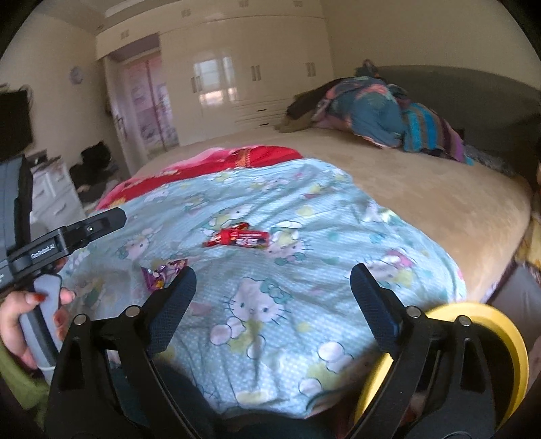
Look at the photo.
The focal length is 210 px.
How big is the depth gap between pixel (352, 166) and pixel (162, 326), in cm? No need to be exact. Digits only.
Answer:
66
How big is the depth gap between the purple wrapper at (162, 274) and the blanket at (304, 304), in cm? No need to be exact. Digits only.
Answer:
7
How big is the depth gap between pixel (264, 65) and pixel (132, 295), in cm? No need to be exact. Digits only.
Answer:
200
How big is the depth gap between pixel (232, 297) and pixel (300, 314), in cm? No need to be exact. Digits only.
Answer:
5
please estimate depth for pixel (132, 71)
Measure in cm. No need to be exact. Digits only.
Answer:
232
